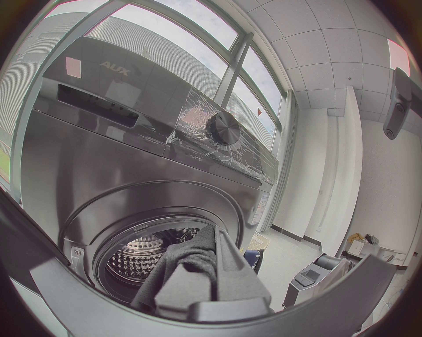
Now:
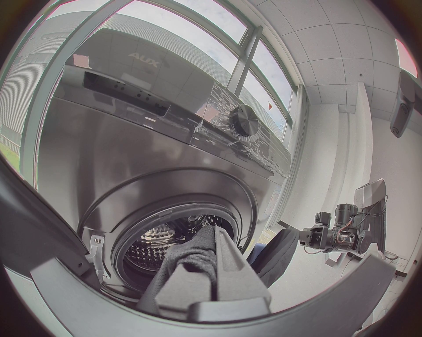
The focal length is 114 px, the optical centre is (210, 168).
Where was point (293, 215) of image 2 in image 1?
[285, 218]
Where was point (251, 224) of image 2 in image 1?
[238, 234]
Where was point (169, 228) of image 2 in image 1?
[157, 238]
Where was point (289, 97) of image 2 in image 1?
[278, 103]
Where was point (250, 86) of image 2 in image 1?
[240, 92]
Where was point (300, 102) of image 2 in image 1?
[289, 107]
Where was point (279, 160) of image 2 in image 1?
[265, 167]
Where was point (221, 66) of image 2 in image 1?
[212, 72]
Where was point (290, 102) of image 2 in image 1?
[279, 107]
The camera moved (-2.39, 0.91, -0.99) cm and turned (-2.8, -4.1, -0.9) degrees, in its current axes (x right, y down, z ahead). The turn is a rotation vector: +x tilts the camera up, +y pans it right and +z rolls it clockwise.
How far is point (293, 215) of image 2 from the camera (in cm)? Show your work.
Same point in image 1: (285, 218)
Lens distortion: too large to triangulate
Estimated depth: about 183.7 cm
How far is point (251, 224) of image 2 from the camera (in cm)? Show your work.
Same point in image 1: (238, 234)
Lens distortion: too large to triangulate
Estimated depth: about 32.0 cm
